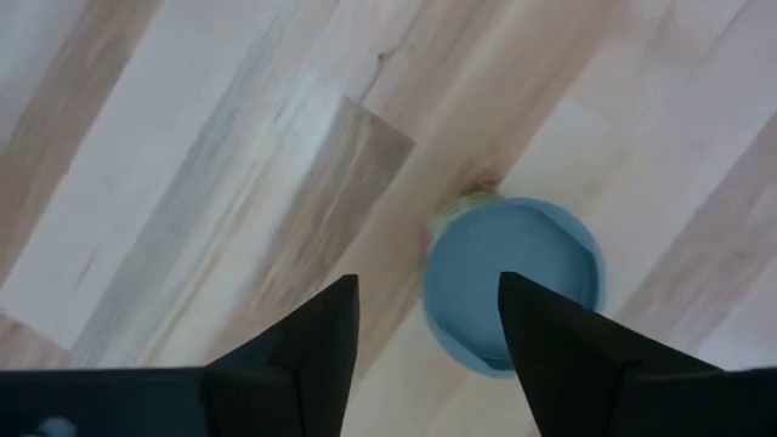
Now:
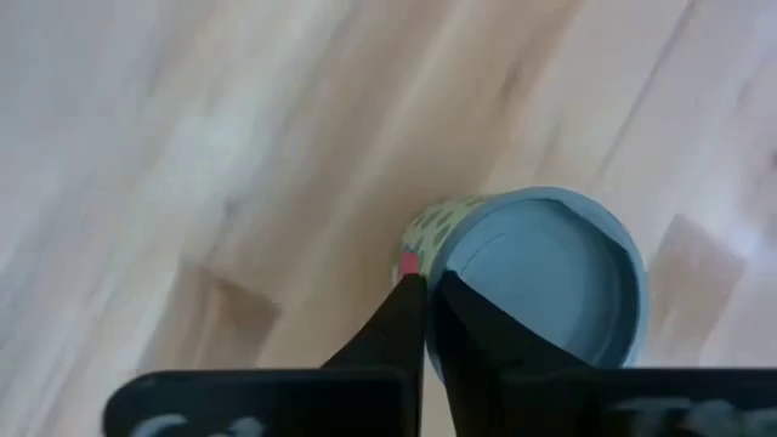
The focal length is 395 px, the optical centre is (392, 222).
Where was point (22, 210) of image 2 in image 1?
[238, 46]
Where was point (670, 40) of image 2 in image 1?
out of view
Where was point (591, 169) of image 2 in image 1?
[701, 50]
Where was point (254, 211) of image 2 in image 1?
[402, 61]
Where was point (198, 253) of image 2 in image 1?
[356, 91]
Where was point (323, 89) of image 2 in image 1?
out of view
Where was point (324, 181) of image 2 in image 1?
[460, 41]
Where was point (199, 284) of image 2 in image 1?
[355, 116]
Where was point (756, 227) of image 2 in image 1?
out of view
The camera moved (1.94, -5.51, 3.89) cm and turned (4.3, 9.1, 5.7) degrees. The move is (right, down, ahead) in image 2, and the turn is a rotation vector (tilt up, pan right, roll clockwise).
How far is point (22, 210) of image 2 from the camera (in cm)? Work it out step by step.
In image 1: (238, 46)
Lens distortion: small
Corrected for the turn = (238, 46) rotated by (-4.3, -9.1, -5.7) degrees = (150, 88)
Parallax in x = 150 - 22 = 128 px
Pixels from centre = 150 - 392 = -242 px
Depth = (focal length · move right - pixels from centre · move ahead) / parallax = (395 · 1.94 - (-242) · 3.89) / 128 = (766.3 - (-941.38)) / 128 = 1707.68 / 128 = 13.3 cm
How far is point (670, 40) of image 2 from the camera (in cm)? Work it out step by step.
In image 1: out of view, so can't triangulate
Depth ≈ 17.0 cm
